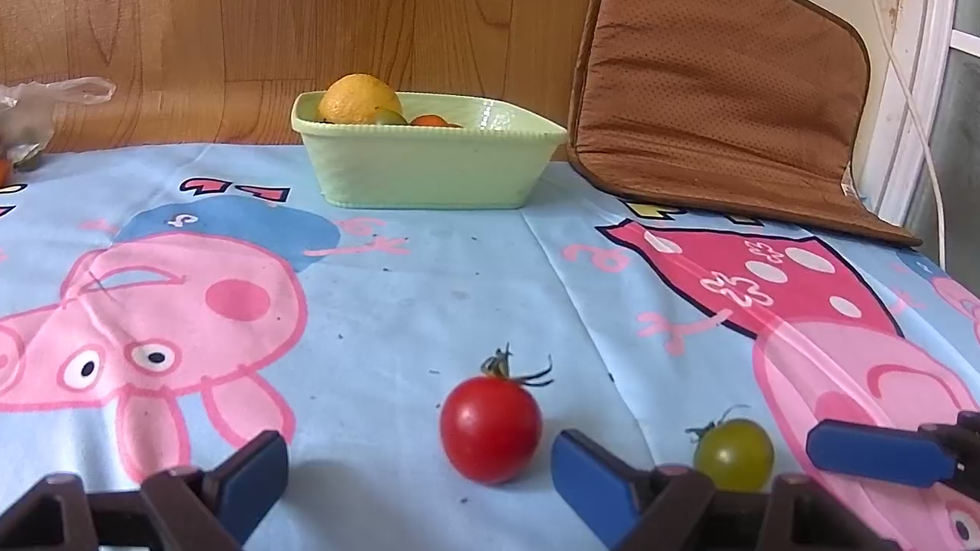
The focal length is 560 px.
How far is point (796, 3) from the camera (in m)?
0.430
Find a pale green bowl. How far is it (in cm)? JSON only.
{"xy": [486, 163], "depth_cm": 32.1}
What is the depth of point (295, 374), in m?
0.194
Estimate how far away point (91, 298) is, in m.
0.222
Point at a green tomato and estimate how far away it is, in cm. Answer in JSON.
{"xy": [734, 453], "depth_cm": 14.8}
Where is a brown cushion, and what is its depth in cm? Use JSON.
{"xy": [717, 91], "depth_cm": 48.2}
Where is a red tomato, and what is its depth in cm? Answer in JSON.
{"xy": [490, 422], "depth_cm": 14.8}
